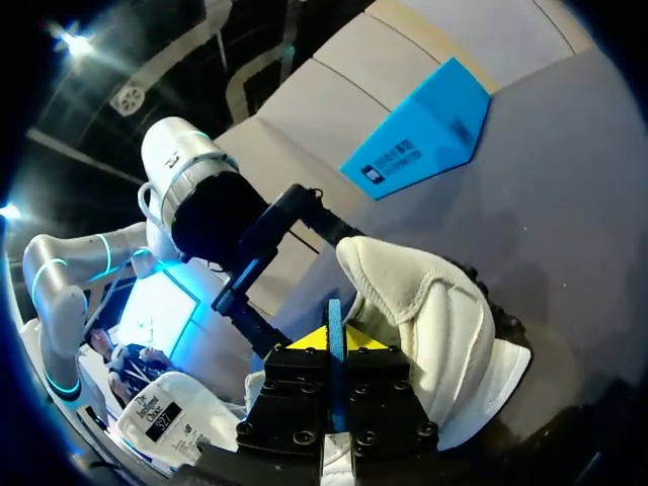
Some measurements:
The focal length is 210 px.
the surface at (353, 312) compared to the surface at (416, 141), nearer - The surface at (353, 312).
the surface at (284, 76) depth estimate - 340.1 cm.
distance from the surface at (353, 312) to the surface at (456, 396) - 7.6 cm.
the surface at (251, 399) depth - 9.3 cm.
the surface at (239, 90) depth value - 325.4 cm.
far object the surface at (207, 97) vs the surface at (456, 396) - The surface at (207, 97).
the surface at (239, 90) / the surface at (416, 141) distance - 488.5 cm.
